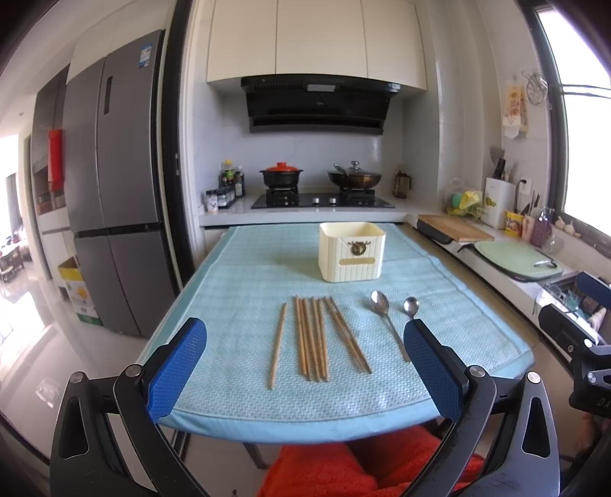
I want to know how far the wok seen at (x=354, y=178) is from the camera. ~46.8 in
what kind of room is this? it's a kitchen, with a stove, cabinets and a table in it.
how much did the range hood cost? i can't tell the range hood's price from a photo.
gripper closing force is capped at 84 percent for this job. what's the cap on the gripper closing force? 84 percent
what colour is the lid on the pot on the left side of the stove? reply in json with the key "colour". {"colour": "red"}
